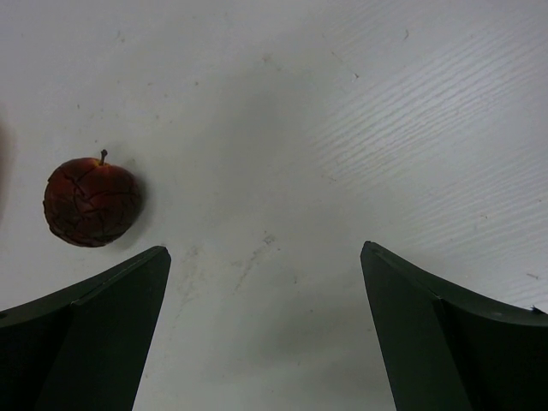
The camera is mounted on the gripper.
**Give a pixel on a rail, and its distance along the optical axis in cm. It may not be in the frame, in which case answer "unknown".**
unknown

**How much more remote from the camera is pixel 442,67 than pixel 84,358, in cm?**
That's about 11.5 centimetres.

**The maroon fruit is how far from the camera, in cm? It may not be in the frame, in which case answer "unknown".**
23.8 centimetres from the camera.

